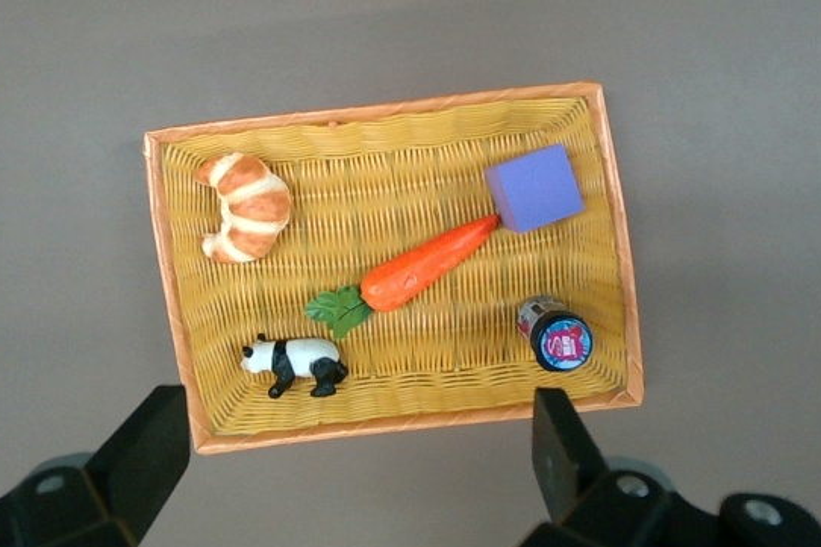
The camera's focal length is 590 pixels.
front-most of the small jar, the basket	the small jar
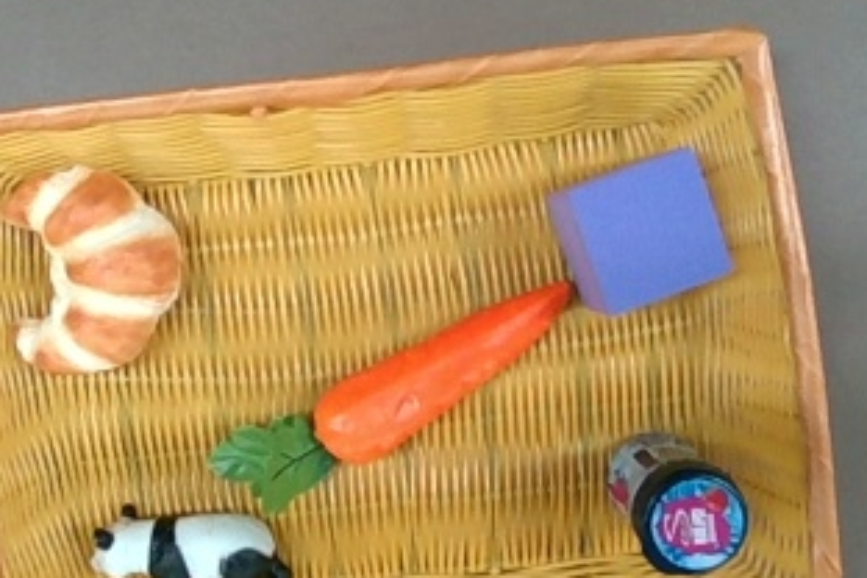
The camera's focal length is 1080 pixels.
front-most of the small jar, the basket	the small jar
